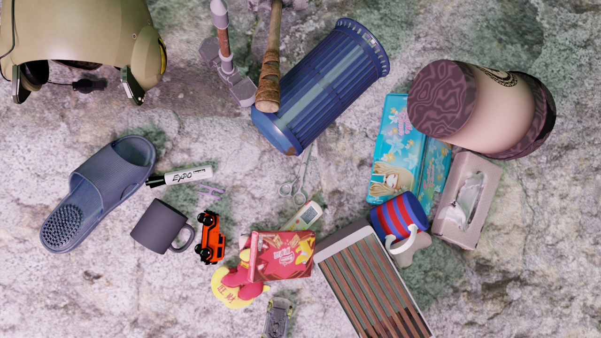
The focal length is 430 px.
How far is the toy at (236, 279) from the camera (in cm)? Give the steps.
Edges: (240, 236), (261, 292)
True span ≈ 11.2 cm
Apparent span = √((261 - 240)² + (292 - 236)²) = 60 px
Depth = focal length · true span / apparent span = 430 · 11.2 / 60 = 80.3 cm
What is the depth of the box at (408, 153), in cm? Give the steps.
Edges: (398, 93), (377, 205)
True span ≈ 22.4 cm
Apparent span = √((398 - 377)² + (205 - 93)²) = 114 px
Depth = focal length · true span / apparent span = 430 · 22.4 / 114 = 84.5 cm
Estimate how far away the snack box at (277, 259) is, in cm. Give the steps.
Edges: (249, 255), (313, 255)
True span ≈ 11.8 cm
Apparent span = 313 - 249 = 64 px
Depth = focal length · true span / apparent span = 430 · 11.8 / 64 = 79.3 cm
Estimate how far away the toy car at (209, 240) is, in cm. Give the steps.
Edges: (211, 210), (206, 264)
True span ≈ 10.0 cm
Apparent span = √((211 - 206)² + (264 - 210)²) = 54 px
Depth = focal length · true span / apparent span = 430 · 10.0 / 54 = 79.6 cm
